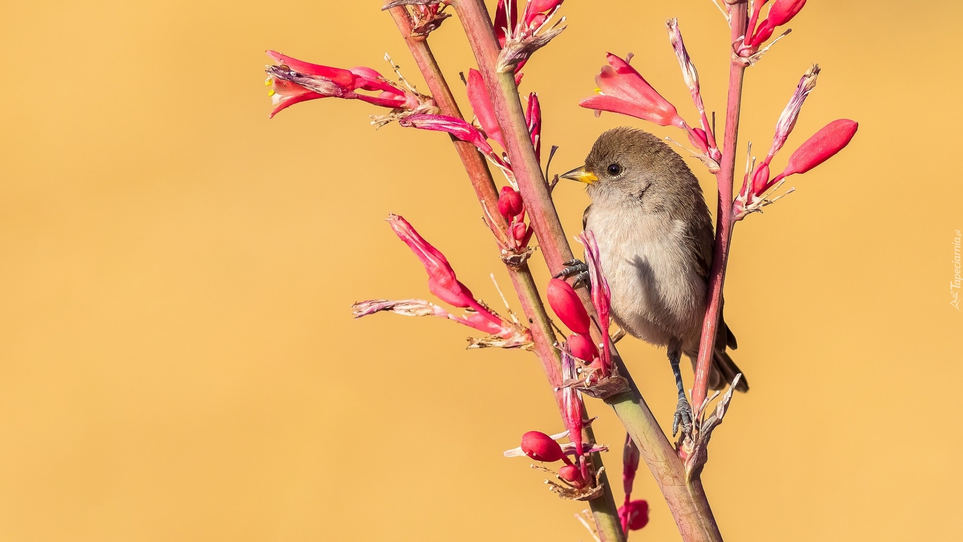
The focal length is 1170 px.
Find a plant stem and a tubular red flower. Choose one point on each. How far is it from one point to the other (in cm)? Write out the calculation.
Plant stem: pixel (517, 272), depth: about 28.8 cm
Tubular red flower: pixel (333, 86), depth: about 28.5 cm
Offset in the image plane: about 6.4 cm
Depth offset = 28.8 - 28.5 = 0.3 cm
Straight-line distance = sqrt(offset in the image plane^2 + depth offset^2) = sqrt(6.4^2 + 0.3^2) = 6.4 cm
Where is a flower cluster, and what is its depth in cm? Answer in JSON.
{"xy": [450, 296], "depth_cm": 29.1}
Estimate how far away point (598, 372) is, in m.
0.268
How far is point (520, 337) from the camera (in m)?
0.287
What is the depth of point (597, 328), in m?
0.270
